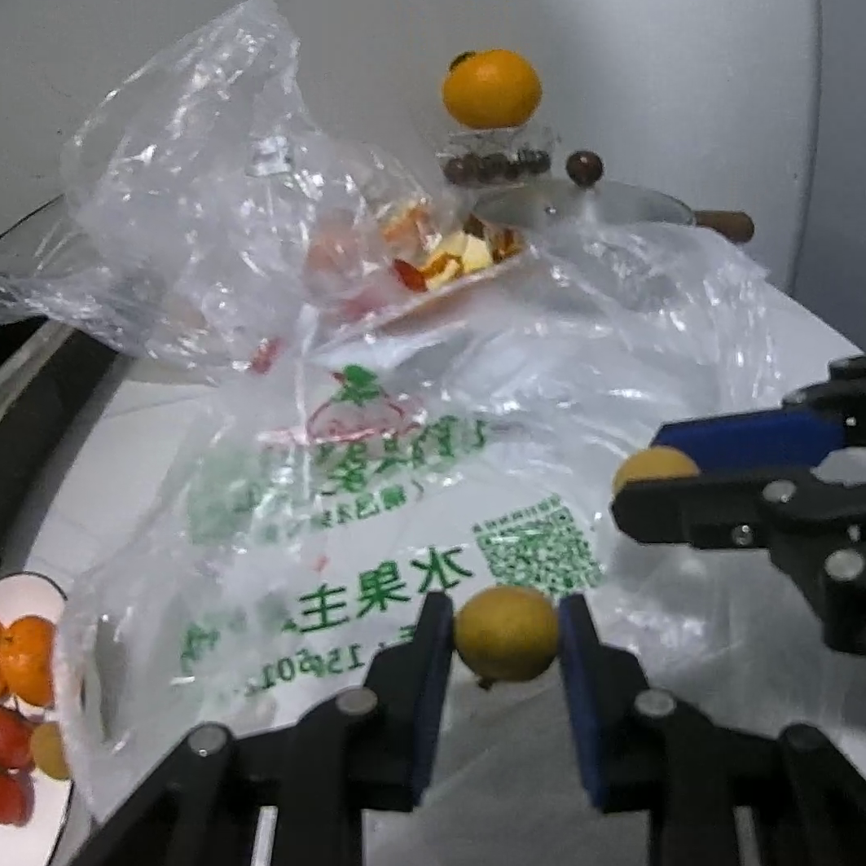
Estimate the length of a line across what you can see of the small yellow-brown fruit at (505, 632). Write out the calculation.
Real size: about 2.3 cm
Opposite edges: (500, 585), (511, 682)
Size in the image = sqrt((511 - 500)^2 + (682 - 585)^2) = 98 px
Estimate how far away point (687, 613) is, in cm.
17.3
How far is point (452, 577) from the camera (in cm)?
19.5
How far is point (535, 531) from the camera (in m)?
0.208
